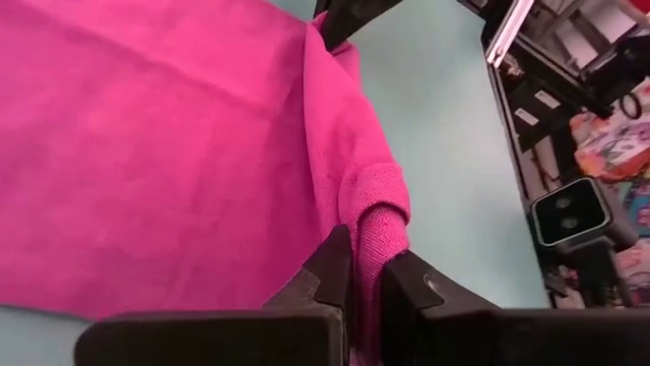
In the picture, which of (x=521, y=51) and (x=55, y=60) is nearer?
(x=55, y=60)

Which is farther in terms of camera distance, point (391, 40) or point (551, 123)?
point (551, 123)

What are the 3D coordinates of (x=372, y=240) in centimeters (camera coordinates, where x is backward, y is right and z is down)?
(-9.3, 1.2, 1.5)

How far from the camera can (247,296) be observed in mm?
136

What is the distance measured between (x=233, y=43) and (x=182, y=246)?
145 mm

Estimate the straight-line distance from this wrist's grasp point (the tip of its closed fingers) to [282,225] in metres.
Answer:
0.060

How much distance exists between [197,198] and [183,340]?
0.123 metres

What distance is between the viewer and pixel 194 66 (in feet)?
0.624

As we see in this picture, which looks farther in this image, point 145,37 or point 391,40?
point 391,40

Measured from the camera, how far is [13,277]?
109 mm

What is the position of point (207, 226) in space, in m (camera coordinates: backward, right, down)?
(-0.145, -0.053, 0.018)

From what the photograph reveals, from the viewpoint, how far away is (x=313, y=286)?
6.7cm

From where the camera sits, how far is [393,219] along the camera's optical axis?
3.99 inches

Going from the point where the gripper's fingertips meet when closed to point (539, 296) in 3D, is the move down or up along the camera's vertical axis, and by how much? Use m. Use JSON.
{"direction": "down", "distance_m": 0.057}

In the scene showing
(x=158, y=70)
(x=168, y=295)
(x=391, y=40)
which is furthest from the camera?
(x=391, y=40)

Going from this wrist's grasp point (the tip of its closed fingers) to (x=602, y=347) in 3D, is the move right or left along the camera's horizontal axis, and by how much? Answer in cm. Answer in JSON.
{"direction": "right", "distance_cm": 2.1}

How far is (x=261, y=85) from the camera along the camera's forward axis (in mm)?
207

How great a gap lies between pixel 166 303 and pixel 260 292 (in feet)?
0.119

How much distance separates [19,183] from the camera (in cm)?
12.2

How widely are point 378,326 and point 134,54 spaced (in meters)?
0.182

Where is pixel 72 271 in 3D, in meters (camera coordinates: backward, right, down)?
(-0.116, -0.091, 0.031)

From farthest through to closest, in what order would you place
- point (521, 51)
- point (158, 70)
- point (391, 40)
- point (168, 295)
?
point (521, 51), point (391, 40), point (158, 70), point (168, 295)

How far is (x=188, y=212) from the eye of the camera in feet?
0.475

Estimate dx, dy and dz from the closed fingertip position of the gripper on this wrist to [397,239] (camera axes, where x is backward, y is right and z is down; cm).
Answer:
(1.9, 0.9, -0.4)

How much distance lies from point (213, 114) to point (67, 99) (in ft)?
0.209

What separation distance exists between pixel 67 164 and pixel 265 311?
0.140 m

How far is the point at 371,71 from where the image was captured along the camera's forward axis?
293mm
